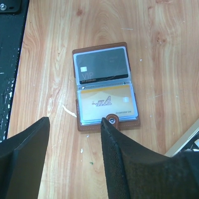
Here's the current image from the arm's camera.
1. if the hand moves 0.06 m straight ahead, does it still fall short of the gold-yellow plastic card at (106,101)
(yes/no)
Yes
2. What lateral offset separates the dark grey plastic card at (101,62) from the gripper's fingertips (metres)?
0.042 m right
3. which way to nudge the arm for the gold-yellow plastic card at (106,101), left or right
Right
